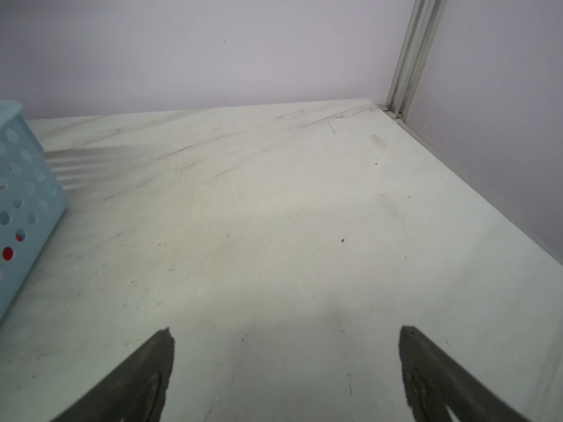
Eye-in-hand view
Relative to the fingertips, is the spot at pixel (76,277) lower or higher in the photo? higher
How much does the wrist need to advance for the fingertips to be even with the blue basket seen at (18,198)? about 79 mm
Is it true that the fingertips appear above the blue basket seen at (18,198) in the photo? no
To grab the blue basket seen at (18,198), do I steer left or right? left
